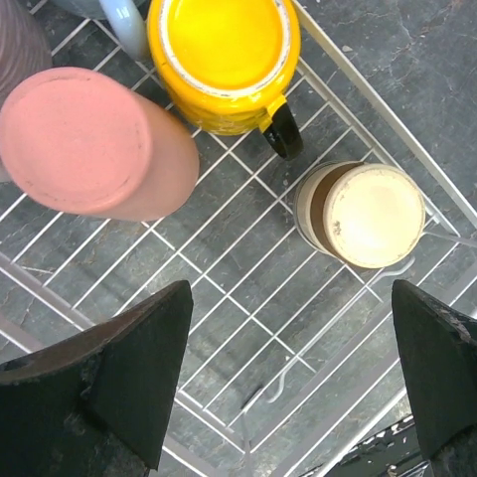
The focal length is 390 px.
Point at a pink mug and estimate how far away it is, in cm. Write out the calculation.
Position in the image: (87, 146)
Opposite edges: (66, 210), (127, 89)
Size in the image = √((127 - 66)² + (210 - 89)²) = 136 px
True size ≈ 5.7 cm
Distance = focal length × true size / size in the image = 390 × 5.7 / 136 = 16.3 cm
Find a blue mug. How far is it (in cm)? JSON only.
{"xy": [123, 15], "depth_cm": 20.8}
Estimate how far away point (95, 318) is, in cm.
33.7
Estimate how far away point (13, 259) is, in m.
0.318
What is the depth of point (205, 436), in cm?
37.1
